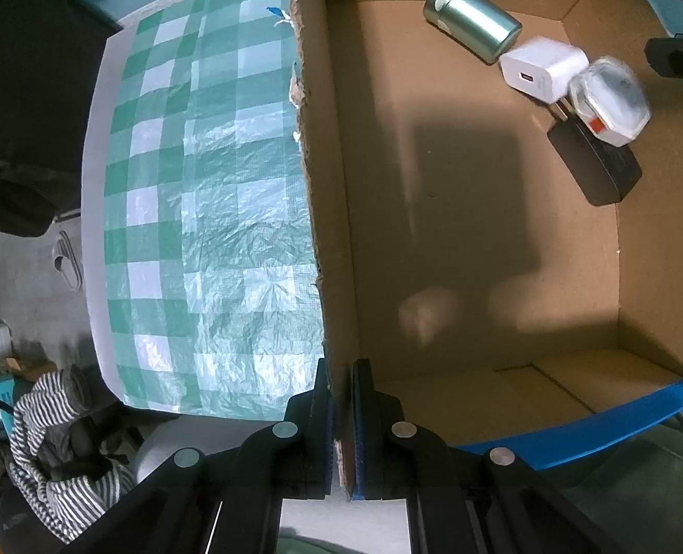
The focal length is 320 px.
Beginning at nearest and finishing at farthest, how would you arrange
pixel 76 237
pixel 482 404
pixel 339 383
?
1. pixel 339 383
2. pixel 482 404
3. pixel 76 237

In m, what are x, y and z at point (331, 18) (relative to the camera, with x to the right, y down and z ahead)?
(-0.008, -0.204, 0.189)

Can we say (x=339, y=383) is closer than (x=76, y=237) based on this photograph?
Yes

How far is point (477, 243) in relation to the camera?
0.642 feet

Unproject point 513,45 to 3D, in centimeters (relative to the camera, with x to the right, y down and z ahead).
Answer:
(13.7, -18.6, 17.6)

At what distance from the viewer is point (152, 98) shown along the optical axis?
208 millimetres

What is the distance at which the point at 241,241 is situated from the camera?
0.21 metres

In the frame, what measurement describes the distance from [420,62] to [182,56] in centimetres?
20.0

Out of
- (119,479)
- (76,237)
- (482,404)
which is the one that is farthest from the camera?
(76,237)

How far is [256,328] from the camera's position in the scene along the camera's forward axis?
0.21m

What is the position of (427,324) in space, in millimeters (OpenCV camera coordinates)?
(56, 31, 202)

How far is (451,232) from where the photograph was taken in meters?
0.20

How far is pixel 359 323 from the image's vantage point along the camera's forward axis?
0.671ft

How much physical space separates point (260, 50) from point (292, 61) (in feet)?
0.10

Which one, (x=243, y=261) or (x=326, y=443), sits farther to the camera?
(x=243, y=261)

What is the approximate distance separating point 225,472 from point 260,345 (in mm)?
151

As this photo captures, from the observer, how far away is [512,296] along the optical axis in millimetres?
196

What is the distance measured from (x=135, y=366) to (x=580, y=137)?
385 millimetres

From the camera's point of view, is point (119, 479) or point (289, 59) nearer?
point (289, 59)

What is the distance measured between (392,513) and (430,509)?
23.01 inches

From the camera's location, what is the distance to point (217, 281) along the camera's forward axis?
0.701ft

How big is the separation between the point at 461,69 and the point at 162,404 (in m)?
0.36

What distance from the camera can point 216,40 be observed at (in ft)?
0.65
